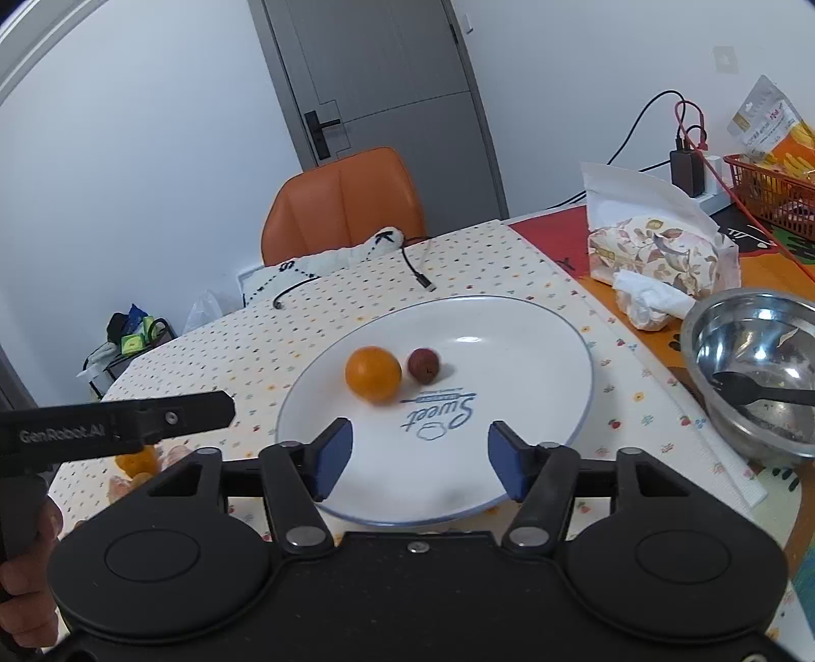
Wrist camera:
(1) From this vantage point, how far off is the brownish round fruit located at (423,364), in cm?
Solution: 28.4
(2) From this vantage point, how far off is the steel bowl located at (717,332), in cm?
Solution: 19.3
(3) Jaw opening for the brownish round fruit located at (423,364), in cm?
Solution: 2.5
